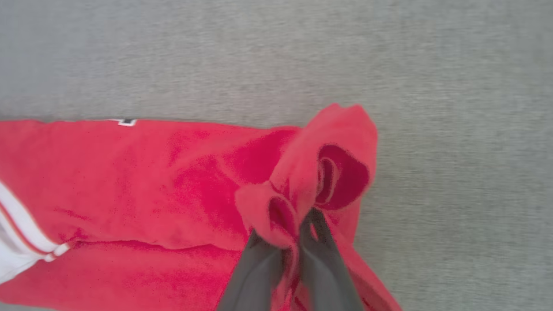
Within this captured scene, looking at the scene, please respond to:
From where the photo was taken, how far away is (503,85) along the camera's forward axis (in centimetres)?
14.5

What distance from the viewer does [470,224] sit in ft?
0.467

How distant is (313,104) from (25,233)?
0.706 ft

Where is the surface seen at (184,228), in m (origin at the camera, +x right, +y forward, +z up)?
(-0.055, 0.170, -0.044)

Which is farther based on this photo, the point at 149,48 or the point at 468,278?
the point at 149,48

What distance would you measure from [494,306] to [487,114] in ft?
0.330

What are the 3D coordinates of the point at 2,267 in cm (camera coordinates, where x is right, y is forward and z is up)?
(-19.2, 19.5, -7.8)

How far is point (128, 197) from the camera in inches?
7.21

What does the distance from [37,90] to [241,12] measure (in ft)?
0.599

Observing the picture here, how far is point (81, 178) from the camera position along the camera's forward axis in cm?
19.5

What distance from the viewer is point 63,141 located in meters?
0.205

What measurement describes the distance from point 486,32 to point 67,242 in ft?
0.947

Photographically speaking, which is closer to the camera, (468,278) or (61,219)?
(468,278)

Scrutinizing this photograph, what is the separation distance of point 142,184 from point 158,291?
70 millimetres

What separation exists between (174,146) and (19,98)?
0.558ft

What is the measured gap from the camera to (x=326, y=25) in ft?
0.574

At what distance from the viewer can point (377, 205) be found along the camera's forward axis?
0.512 feet

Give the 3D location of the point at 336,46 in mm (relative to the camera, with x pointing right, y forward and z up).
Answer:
(35, 172, 64)

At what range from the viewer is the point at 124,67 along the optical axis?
0.704ft

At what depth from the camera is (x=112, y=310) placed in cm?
19.1

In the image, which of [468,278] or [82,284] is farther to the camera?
[82,284]
